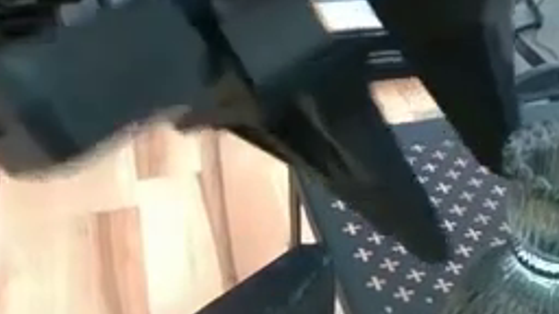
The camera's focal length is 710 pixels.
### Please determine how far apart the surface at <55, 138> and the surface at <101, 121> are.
They're about 0.8 cm apart.

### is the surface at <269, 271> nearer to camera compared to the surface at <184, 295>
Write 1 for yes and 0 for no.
1

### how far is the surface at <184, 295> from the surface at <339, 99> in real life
Close to 31.9 cm.

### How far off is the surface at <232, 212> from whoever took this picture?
That's 51.5 cm.

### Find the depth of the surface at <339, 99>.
Approximately 15.8 cm.

